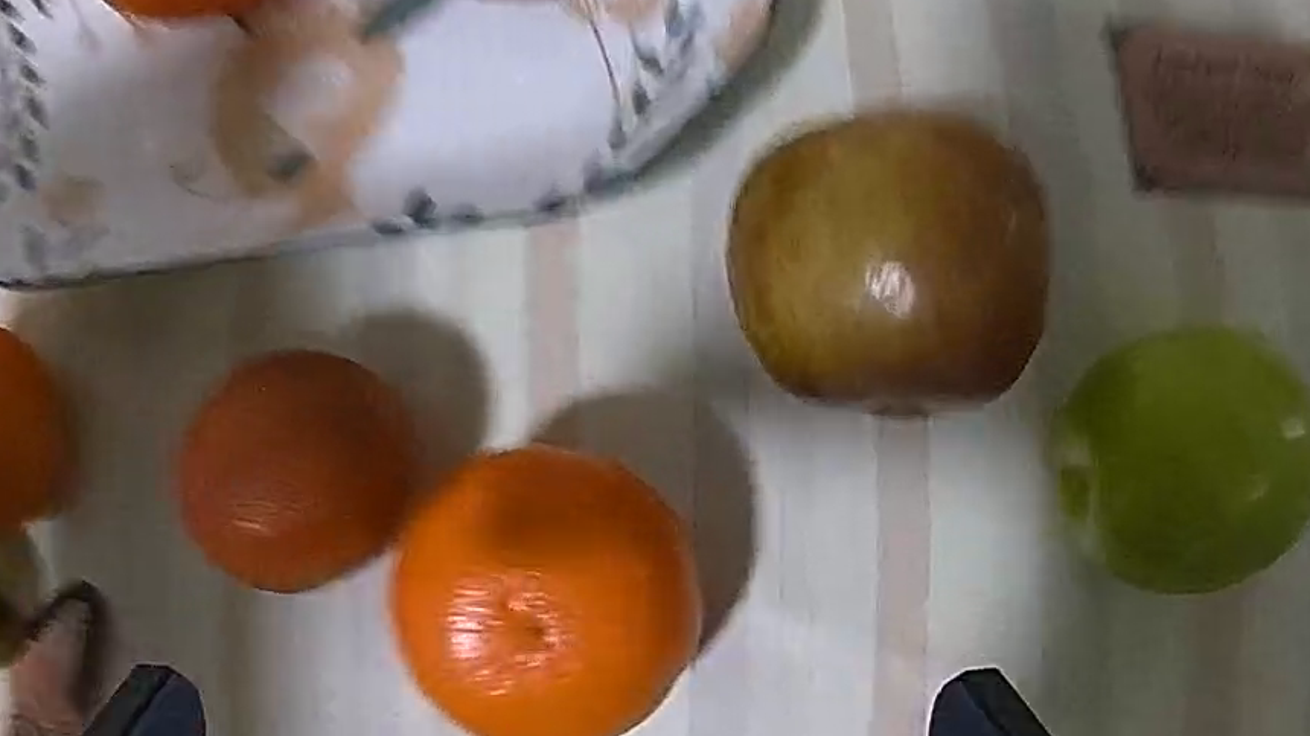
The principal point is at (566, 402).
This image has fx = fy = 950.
<question>in camera coordinates (x right, y down, z forward), what is the position of the green apple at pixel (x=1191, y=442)? use inches.</question>
<answer>(4.5, 0.2, 5.7)</answer>
